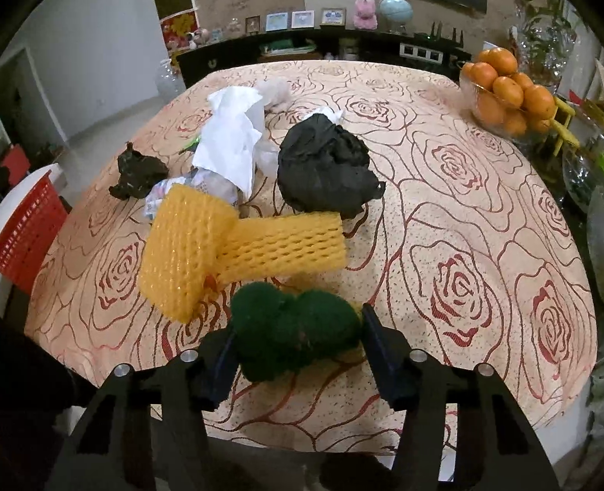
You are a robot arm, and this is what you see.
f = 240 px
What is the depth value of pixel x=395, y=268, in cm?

14.6 cm

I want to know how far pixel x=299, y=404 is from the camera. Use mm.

104 mm

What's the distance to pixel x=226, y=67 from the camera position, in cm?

109.0 cm

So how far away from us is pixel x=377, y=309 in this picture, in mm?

132 mm

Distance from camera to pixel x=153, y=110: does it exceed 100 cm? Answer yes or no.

yes

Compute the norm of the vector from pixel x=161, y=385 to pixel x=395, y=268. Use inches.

5.5 in

